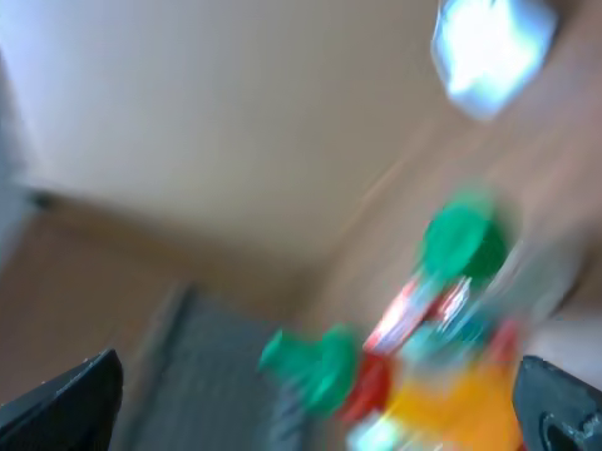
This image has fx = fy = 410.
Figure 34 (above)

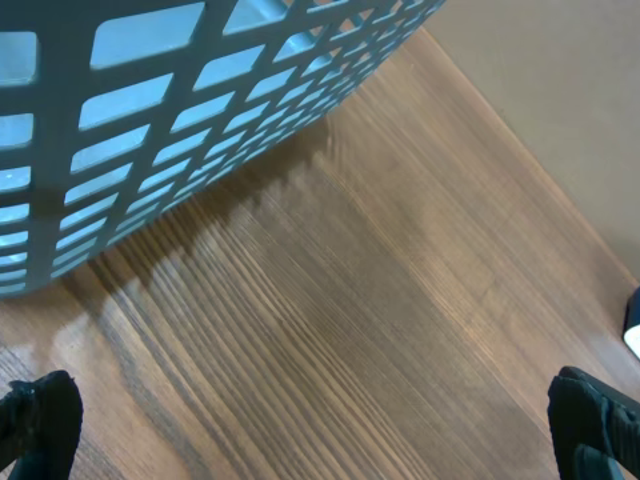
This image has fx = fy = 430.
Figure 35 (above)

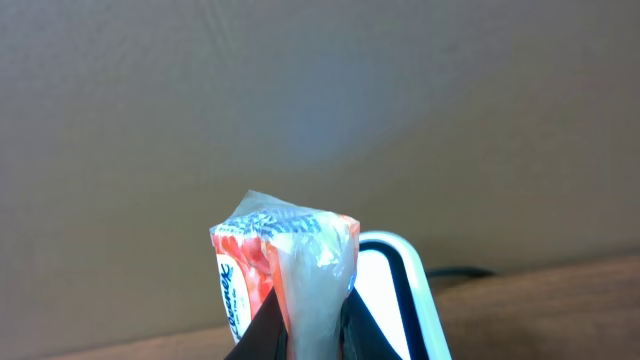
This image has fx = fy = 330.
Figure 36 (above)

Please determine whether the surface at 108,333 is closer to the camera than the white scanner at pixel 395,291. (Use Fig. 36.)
no
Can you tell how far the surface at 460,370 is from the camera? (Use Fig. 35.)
38.7 centimetres
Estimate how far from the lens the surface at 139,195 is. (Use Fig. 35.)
21.8 centimetres
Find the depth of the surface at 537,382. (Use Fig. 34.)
8.3 centimetres
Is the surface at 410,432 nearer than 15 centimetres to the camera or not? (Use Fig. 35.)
no
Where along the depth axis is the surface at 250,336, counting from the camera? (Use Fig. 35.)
30.4 centimetres
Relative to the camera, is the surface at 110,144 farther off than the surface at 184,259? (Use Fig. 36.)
no
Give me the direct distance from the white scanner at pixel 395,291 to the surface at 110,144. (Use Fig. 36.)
21.2 centimetres
